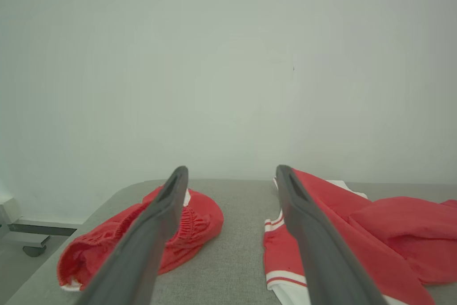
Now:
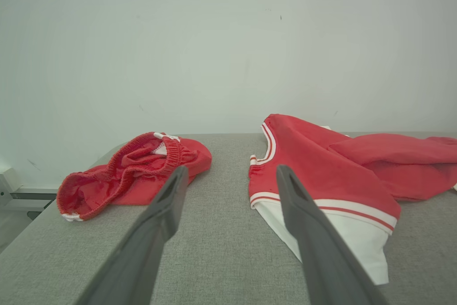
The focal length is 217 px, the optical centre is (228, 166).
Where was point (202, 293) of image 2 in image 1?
out of view
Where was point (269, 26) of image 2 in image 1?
[282, 77]
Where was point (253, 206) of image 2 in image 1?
[270, 287]
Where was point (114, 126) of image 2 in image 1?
[121, 164]
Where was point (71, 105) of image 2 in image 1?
[80, 141]
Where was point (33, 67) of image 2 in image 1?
[46, 103]
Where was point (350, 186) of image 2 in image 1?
[379, 273]
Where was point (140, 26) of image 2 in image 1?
[155, 71]
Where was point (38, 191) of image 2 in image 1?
[37, 223]
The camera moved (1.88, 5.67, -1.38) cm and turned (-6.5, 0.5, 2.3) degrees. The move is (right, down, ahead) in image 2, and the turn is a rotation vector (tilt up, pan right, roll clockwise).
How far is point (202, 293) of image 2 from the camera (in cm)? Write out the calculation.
Match in image 1: out of view, so can't triangulate
Depth ≈ 20.3 cm
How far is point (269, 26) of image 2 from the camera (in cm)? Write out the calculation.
Match in image 1: (282, 77)
Lens distortion: small
With the camera's turn undone = (282, 77) rotated by (6.5, -0.5, -2.3) degrees = (279, 45)
Shift in y = 45 − 26 = 19 px
Pixels from centre = 45 − 166 = -121 px
Depth = (focal length × move down − pixels from centre × move ahead) ÷ shift = (217 × 5.67 − (-121) × (-1.38)) ÷ 19 = (1230.39 − 166.98) ÷ 19 = 1063.41 ÷ 19 = 56.0 cm
